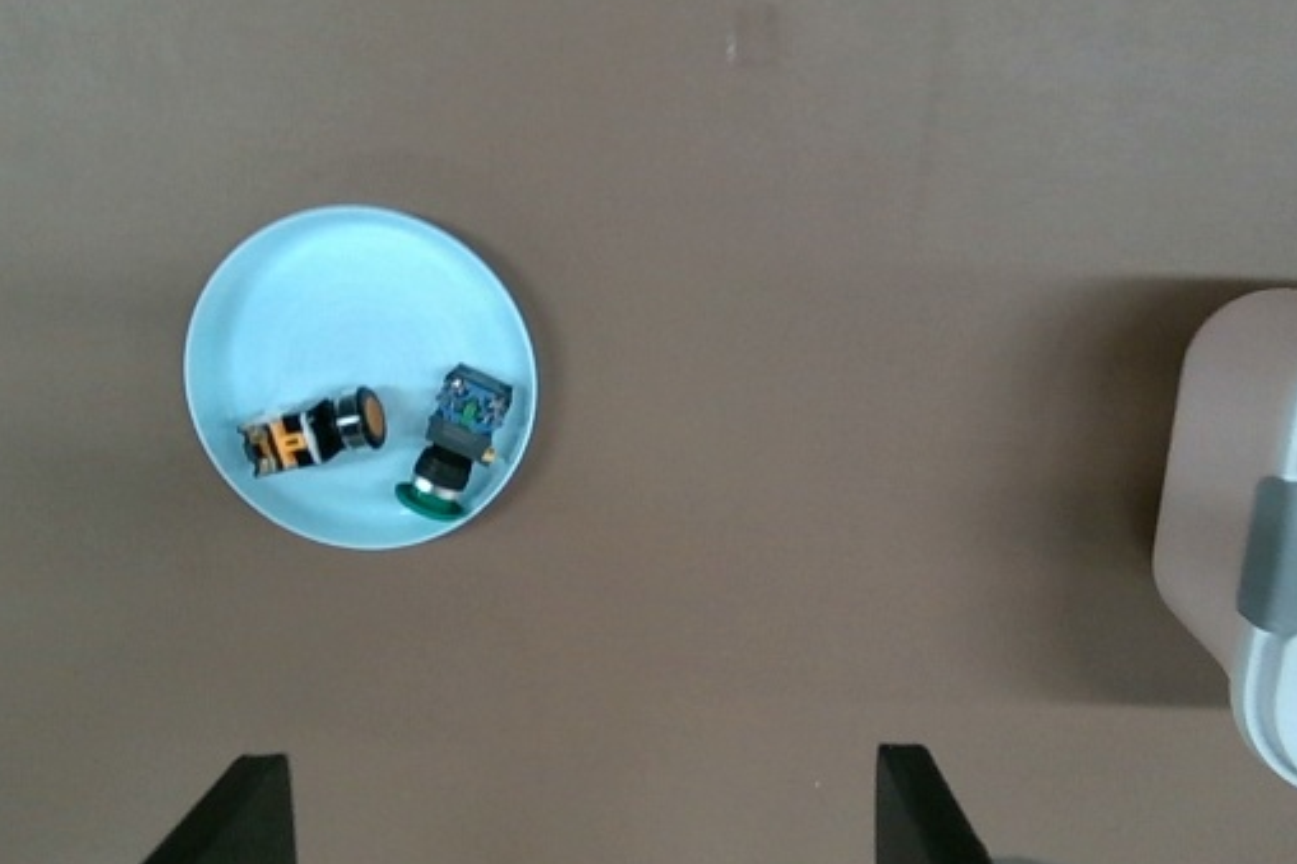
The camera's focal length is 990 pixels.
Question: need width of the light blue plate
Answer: ~18.6cm

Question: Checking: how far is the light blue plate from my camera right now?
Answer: ~52.7cm

